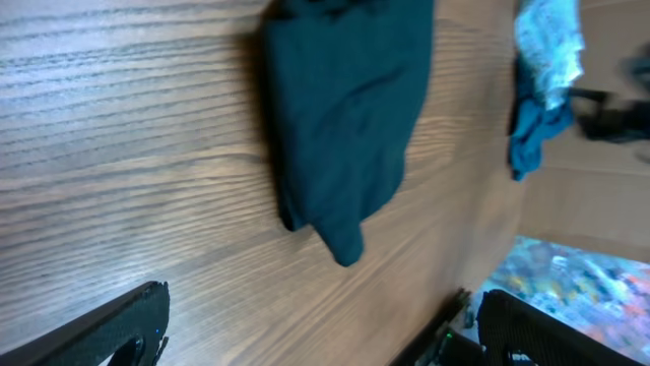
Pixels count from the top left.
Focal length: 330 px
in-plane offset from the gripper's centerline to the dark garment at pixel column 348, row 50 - Right: 16 mm, up: 55 mm.
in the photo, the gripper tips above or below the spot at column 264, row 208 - Below.
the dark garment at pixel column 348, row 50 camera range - 220 mm.
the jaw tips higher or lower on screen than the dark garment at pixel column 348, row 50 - Lower.
